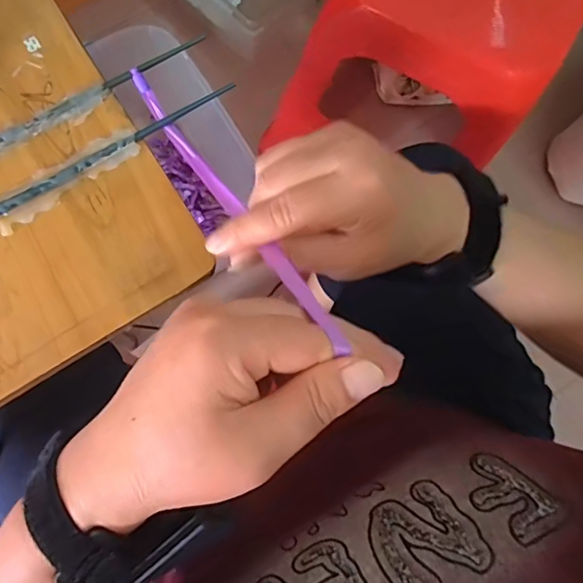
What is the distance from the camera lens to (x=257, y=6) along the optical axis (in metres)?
1.154

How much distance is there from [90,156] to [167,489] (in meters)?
0.243

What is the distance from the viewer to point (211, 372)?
0.204m

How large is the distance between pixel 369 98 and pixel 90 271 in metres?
1.036

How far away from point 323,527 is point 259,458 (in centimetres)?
9.8

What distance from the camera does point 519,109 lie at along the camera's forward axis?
0.729 m

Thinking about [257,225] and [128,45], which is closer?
[257,225]

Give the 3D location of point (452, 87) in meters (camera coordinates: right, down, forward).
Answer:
(0.223, -0.290, 0.759)

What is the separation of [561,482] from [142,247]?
0.864 ft

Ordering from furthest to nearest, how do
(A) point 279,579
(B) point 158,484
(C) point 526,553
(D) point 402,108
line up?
(D) point 402,108
(A) point 279,579
(C) point 526,553
(B) point 158,484

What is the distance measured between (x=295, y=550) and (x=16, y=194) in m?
0.280

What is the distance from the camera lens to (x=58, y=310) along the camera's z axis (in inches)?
13.35

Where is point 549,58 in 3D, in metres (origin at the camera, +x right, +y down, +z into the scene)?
(0.321, -0.296, 0.693)

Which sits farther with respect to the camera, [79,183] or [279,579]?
[79,183]

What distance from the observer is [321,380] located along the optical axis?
0.715 feet

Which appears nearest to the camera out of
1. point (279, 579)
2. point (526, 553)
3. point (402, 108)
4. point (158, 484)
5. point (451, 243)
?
point (158, 484)

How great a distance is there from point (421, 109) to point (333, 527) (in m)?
1.105

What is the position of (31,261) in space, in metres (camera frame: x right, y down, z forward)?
(-0.179, -0.020, 0.341)

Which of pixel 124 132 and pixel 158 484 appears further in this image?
pixel 124 132

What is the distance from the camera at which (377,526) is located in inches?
10.53

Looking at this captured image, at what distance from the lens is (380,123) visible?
125.9cm

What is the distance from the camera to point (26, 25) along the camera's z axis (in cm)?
37.5

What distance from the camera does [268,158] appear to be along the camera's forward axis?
28.8 cm
